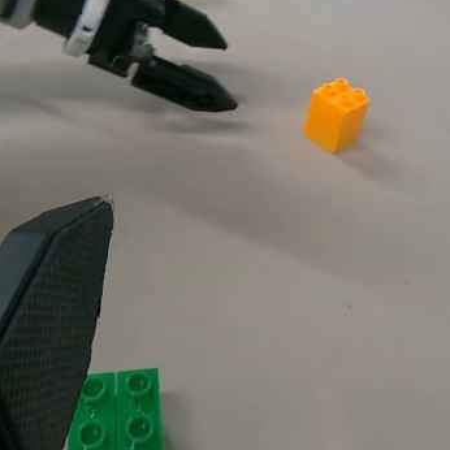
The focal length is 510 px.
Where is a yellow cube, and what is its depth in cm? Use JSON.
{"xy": [336, 115], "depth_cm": 34.7}
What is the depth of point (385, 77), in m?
0.463
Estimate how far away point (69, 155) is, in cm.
31.7
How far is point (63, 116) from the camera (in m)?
0.346
